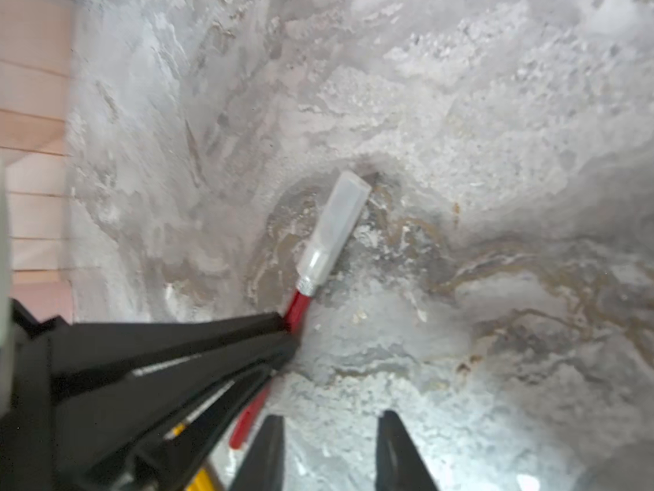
From where the picture was taken, the point at (530, 244) is about ten centimetres away.
The real-world distance between the point at (273, 392) and the point at (305, 234) is approximately seven centimetres.
Between the point at (90, 382) and the point at (132, 110), the more distant from the lens is the point at (132, 110).
The camera's distance to the point at (428, 11) comes out to twelve centimetres.
